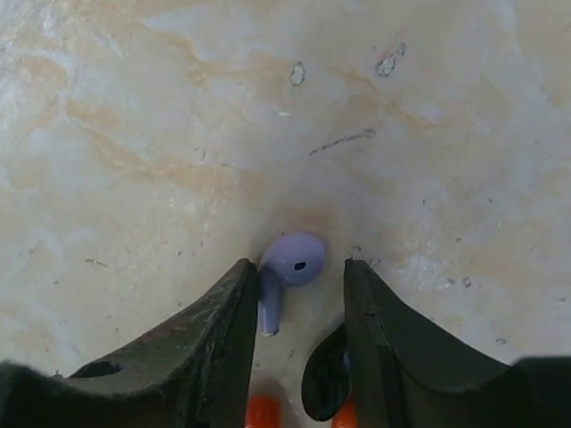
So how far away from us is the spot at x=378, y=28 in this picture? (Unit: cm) 13.6 cm.
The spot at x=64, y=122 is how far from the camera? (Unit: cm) 14.6 cm, roughly.
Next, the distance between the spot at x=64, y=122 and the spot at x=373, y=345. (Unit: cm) 10.8 cm
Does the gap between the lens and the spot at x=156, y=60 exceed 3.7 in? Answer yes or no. Yes.
